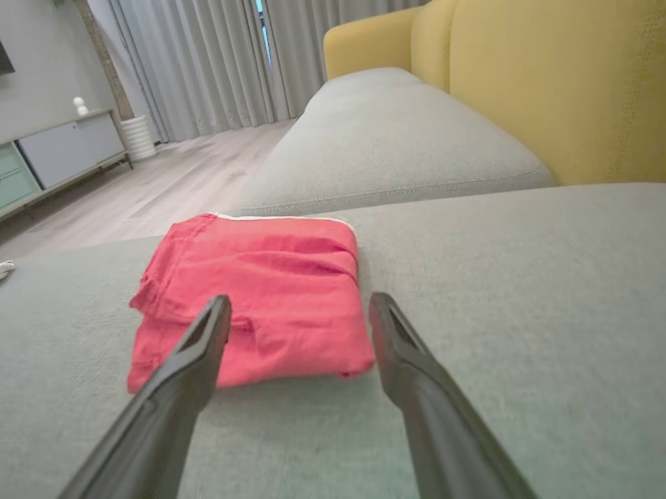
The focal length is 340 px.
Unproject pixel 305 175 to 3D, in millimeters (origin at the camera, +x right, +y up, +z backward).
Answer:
(-52, 136, -642)

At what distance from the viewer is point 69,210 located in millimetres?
2068

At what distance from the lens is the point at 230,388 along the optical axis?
19.6 cm

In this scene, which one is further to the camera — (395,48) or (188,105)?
(188,105)

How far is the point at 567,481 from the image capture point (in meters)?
0.144

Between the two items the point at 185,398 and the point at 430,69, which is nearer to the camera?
the point at 185,398

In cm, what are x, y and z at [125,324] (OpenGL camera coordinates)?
(-17.3, -6.2, -26.4)

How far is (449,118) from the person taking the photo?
0.822 meters

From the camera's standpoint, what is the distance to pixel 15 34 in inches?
86.62

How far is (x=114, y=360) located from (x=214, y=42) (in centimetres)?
382.4

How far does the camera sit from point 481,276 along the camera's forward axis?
263 millimetres

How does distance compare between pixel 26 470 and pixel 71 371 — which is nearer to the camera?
pixel 26 470

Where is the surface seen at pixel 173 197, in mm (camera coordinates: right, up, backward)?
(-917, 299, -1901)

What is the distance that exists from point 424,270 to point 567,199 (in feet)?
0.669

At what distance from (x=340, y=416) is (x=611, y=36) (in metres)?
0.584

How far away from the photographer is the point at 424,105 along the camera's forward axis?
3.286ft

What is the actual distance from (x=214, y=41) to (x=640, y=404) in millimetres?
3953

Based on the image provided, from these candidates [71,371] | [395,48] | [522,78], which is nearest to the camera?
[71,371]

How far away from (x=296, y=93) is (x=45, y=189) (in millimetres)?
2380

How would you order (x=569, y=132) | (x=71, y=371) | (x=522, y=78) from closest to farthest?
(x=71, y=371)
(x=569, y=132)
(x=522, y=78)

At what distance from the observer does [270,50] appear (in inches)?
130.50

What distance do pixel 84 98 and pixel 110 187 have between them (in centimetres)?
100.9

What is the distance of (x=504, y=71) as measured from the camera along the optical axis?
2.756 ft
